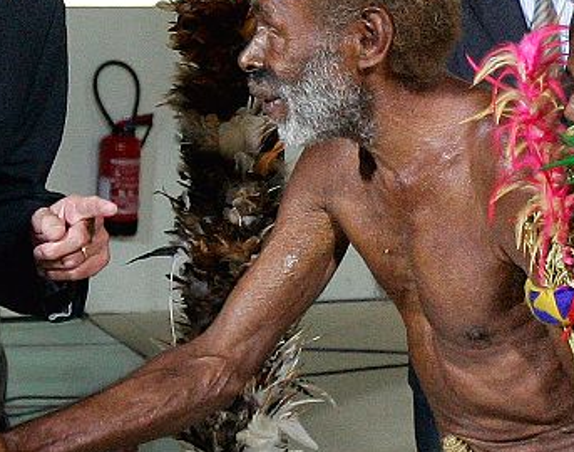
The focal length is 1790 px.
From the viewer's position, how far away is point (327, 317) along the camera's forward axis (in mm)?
10277

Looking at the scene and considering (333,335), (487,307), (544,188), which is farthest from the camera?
(333,335)

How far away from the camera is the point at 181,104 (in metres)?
2.93

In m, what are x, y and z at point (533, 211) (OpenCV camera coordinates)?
(0.26, -0.01, 1.90)

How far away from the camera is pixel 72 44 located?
1038 cm

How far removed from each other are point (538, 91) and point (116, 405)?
2.61 ft

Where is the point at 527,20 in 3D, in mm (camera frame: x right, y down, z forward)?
(483, -411, 3605)

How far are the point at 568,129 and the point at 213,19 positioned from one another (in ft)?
3.95

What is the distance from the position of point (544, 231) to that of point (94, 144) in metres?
8.66

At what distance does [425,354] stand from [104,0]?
9.29 meters

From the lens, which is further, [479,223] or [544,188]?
[479,223]

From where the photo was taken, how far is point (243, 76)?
2905 mm

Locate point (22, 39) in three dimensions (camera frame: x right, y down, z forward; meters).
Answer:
(-0.37, -0.26, 2.48)

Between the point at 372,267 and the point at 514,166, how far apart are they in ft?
1.77

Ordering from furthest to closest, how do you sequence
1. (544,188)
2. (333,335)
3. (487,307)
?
(333,335) → (487,307) → (544,188)

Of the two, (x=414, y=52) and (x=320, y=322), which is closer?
(x=414, y=52)

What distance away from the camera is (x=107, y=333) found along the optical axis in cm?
953

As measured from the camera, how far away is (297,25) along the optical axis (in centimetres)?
227

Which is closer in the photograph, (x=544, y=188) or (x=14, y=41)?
(x=544, y=188)

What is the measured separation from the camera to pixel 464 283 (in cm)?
222

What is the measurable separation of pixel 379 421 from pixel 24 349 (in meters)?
2.56

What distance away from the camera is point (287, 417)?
294cm

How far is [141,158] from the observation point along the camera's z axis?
10380 millimetres
